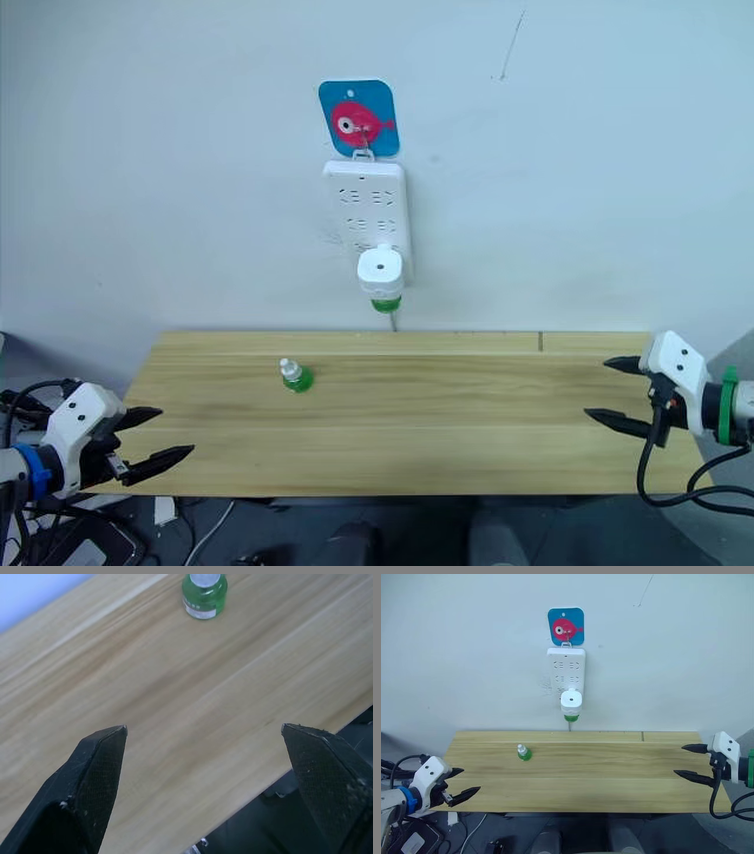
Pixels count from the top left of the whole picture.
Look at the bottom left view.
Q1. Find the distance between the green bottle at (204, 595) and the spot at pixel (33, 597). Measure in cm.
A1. 18.6 cm

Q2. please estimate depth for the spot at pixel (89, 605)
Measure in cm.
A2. 26.4 cm

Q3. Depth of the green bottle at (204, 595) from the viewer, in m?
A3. 0.210 m

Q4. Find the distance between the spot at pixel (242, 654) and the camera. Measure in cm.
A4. 23.4 cm

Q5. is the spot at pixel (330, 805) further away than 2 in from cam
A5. yes

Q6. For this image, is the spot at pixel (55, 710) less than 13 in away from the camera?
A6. yes

